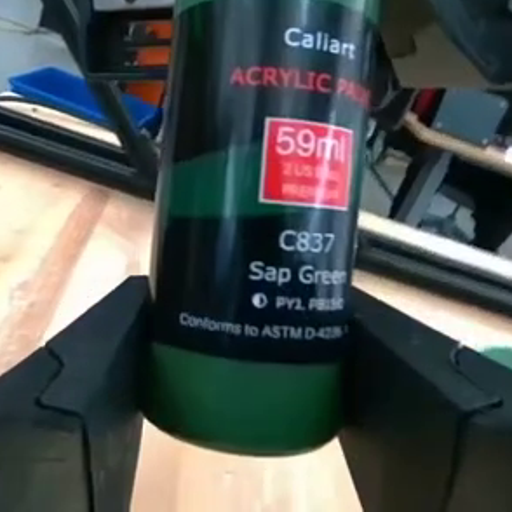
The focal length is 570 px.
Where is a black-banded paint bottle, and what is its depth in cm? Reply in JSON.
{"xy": [277, 4], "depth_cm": 8.0}
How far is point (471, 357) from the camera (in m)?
0.069
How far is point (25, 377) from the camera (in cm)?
6.7
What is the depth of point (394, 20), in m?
0.116
